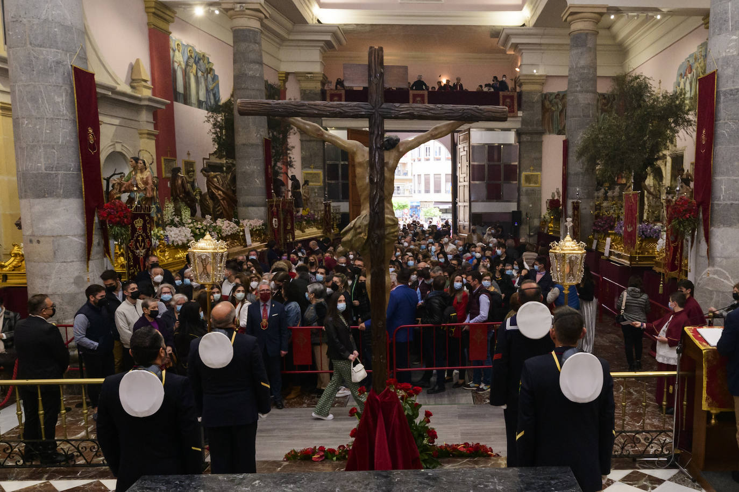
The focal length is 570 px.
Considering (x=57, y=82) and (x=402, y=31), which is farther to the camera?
(x=402, y=31)

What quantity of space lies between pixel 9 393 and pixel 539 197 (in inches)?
852

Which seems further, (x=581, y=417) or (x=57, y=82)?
(x=57, y=82)

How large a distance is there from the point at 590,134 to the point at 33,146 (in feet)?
41.7

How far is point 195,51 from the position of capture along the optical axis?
57.6 feet

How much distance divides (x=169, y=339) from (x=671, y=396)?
5.85 metres

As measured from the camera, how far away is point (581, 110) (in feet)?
51.0

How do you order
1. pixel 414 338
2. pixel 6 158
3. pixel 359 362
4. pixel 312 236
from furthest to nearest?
pixel 312 236, pixel 6 158, pixel 414 338, pixel 359 362

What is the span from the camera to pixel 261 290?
677cm

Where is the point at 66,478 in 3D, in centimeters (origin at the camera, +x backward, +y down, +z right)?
(-518, 213, -277)

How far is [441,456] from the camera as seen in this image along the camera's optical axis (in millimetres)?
5285

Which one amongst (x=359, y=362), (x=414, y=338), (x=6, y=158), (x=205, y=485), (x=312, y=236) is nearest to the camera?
(x=205, y=485)

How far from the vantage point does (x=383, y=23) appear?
2247 centimetres

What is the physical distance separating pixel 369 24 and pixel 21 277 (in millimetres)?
17179

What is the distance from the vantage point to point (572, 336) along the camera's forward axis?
10.7ft

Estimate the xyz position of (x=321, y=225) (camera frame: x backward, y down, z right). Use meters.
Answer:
(-20.98, -0.77, -1.79)

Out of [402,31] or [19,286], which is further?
[402,31]

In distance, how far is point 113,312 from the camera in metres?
6.97

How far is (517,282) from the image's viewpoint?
30.1ft

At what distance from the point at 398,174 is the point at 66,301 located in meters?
47.2

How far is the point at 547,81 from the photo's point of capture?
77.5 ft

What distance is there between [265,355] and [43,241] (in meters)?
3.52

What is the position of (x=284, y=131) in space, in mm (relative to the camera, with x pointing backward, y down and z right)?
(-18766, -3808, -2827)
